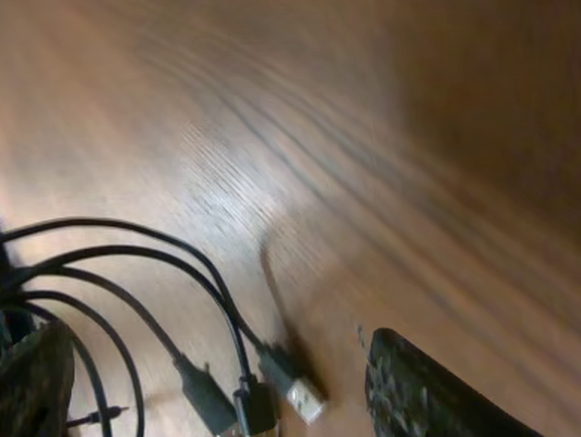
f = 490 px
**Vertical misalignment, gripper frame, to the plug at column 285, row 376: how much and which way? (Unit: cm) Answer in a sentence.**
From the hand camera's perspective, the plug at column 285, row 376 is offset from the gripper centerline by 8.2 cm down.

**Where does the plug at column 285, row 376 sit laterally compared with the fingertips? (Unit: cm) Answer in a sentence.**
Lining my fingers up with the plug at column 285, row 376 takes a sideways move of 2.4 cm to the right.

**In gripper-forward terms, how far away is the plug at column 285, row 376 from the tips? (Unit: cm) Answer in a sentence.**
Along where the gripper points, the separation between its tips and the plug at column 285, row 376 is 6.8 cm.

